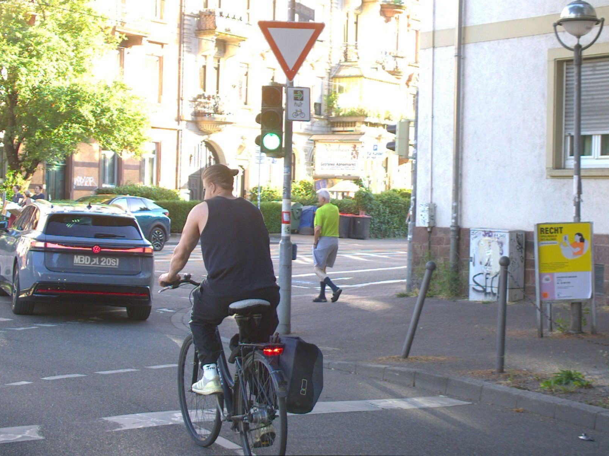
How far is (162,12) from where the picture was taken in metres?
55.9

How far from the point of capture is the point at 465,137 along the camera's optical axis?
19794 millimetres

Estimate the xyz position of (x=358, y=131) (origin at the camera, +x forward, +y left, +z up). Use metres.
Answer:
(66.91, -2.76, 4.94)

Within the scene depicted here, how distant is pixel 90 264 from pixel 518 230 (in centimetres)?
615

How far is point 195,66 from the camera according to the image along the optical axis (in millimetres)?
57196

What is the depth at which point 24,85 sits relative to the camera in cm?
4306

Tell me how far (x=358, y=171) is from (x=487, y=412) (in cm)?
4960

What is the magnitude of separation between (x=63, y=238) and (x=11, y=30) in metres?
28.0

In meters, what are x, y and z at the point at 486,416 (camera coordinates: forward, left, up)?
(10.15, -1.42, -1.46)

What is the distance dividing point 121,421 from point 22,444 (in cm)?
99

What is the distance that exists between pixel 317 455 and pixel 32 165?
124 ft

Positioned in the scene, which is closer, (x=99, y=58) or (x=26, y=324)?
(x=26, y=324)

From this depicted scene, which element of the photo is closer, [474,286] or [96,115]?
[474,286]

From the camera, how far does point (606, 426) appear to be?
9.47 metres

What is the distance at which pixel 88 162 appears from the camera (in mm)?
51853

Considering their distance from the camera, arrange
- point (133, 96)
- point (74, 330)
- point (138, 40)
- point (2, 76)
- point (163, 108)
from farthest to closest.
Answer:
point (138, 40) > point (163, 108) > point (133, 96) > point (2, 76) > point (74, 330)

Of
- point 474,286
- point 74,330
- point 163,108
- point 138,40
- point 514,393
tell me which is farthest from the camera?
point 138,40

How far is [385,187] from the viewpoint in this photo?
6812cm

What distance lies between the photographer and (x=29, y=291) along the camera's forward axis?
16.7 metres

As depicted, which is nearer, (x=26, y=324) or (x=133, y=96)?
(x=26, y=324)

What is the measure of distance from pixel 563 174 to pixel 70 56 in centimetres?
2816

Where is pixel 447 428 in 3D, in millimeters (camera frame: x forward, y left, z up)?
(9396, -1031, -1437)

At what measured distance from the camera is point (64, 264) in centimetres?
1657
